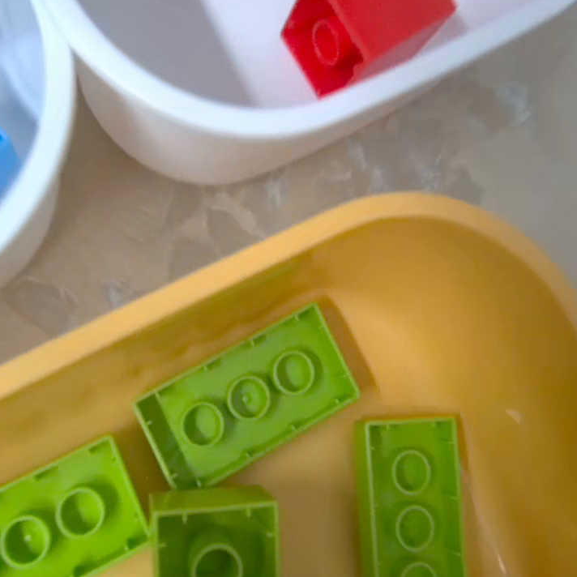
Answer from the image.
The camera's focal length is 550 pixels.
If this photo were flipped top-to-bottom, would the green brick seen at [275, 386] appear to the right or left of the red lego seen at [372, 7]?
Left
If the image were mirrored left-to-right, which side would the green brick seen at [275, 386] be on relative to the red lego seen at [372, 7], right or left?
Right
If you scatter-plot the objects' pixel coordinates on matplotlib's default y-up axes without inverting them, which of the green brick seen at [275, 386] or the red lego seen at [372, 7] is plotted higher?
The green brick
